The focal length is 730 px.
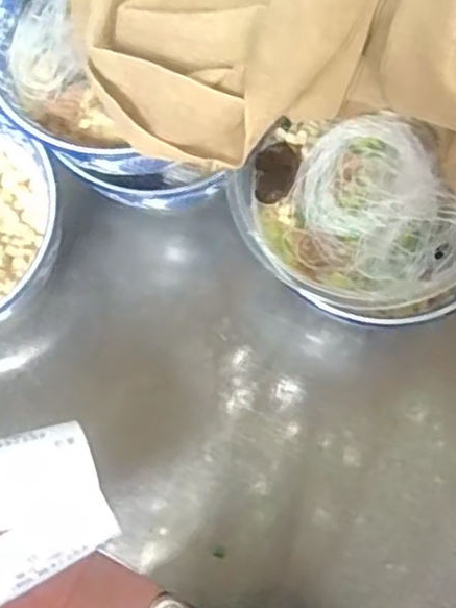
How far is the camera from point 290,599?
0.49 meters

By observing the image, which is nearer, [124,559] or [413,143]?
[413,143]

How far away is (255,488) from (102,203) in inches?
9.52

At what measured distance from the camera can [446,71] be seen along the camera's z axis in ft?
1.29

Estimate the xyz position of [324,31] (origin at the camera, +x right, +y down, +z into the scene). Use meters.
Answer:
(0.054, -0.152, 0.412)

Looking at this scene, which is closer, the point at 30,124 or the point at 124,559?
the point at 30,124

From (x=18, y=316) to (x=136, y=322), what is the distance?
8.8cm

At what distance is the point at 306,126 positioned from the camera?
46.7cm

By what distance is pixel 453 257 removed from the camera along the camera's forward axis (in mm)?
442

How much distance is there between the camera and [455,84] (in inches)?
15.42

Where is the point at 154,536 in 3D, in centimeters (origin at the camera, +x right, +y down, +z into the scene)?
(-5.0, 16.0, 49.9)

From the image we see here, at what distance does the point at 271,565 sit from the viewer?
494 mm

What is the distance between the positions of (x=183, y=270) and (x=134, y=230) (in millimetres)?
49

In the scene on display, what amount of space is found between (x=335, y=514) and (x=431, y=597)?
8.3 centimetres

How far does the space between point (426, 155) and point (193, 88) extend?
0.479 feet

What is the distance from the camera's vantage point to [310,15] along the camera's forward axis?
40.7cm

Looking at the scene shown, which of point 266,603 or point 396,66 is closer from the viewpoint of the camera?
point 396,66

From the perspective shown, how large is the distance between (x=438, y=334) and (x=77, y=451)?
0.28 metres

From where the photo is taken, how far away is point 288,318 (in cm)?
53.5

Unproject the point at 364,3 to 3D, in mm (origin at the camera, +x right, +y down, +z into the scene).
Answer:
(77, -168, 413)

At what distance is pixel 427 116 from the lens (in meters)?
0.41
